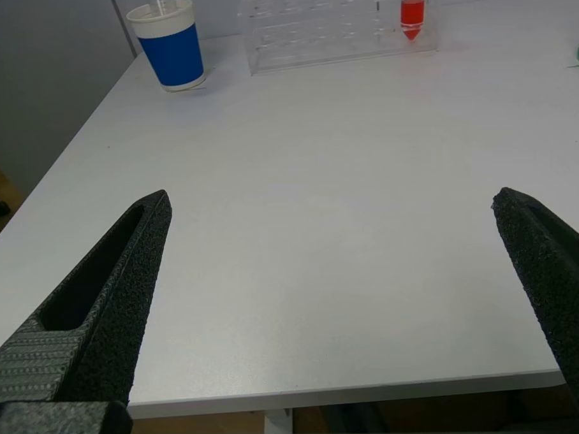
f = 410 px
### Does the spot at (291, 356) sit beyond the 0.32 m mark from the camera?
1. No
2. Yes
1.

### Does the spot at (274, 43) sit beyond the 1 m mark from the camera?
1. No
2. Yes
1.

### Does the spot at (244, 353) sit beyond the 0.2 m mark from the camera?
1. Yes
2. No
1.

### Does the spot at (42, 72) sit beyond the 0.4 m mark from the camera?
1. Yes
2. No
1.

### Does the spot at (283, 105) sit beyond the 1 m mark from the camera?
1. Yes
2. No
2.

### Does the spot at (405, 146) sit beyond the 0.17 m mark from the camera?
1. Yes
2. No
1.

